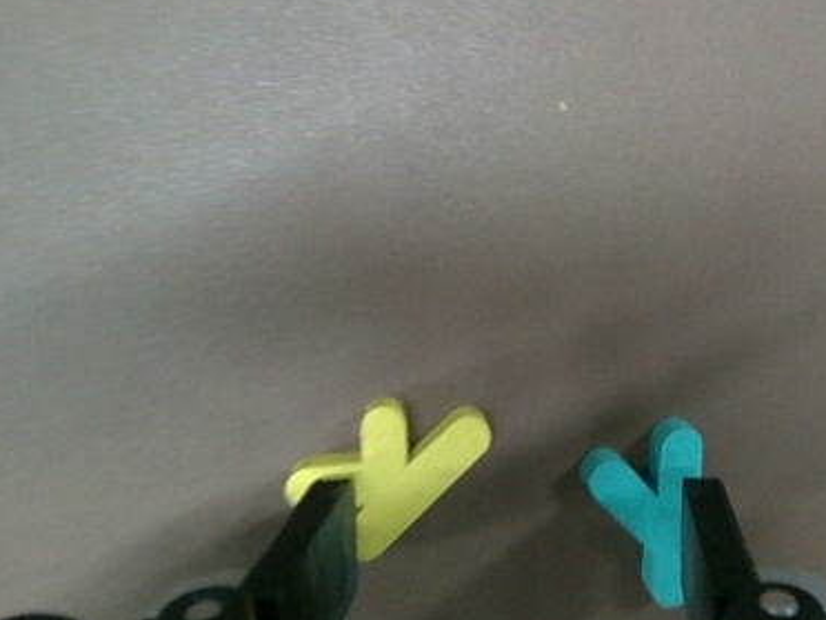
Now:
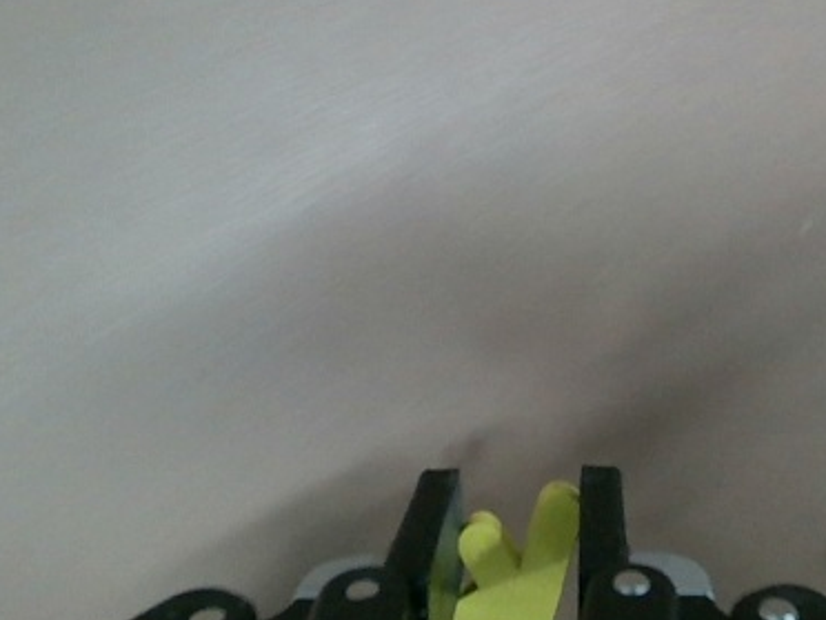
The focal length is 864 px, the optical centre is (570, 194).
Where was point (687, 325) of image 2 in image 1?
[408, 208]
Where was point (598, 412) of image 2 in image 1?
[290, 300]
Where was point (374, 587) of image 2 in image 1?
on the gripper
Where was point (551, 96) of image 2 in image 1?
out of view
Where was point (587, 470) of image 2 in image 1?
on the gripper
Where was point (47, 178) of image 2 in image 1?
out of view
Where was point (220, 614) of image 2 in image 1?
on the gripper
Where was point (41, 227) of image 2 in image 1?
out of view
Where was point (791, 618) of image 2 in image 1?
on the gripper
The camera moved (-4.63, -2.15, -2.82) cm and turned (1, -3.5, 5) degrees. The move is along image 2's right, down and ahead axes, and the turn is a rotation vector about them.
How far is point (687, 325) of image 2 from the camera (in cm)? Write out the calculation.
Same point in image 1: (408, 208)
Lens distortion: small
With the camera's turn undone = (408, 208) rotated by (-1, 3.5, -5) degrees = (464, 235)
Shift in x = 464 - 687 = -223 px
Pixels from centre = 464 - 570 = -106 px
Depth = (focal length * move right - pixels from centre * move ahead) / shift = (864 * (-4.63) - (-106) * (-2.82)) / (-223) = (-4000.32 - 298.92) / (-223) = -4299.24 / (-223) = 19.3 cm
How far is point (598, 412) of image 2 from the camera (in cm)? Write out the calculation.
Same point in image 1: (290, 300)
Lens distortion: small
With the camera's turn undone = (290, 300) rotated by (-1, 3.5, -5) degrees = (357, 335)
Shift in x = 357 - 598 = -241 px
Pixels from centre = 357 - 570 = -213 px
Depth = (focal length * move right - pixels from centre * move ahead) / shift = (864 * (-4.63) - (-213) * (-2.82)) / (-241) = (-4000.32 - 600.66) / (-241) = -4600.98 / (-241) = 19.1 cm
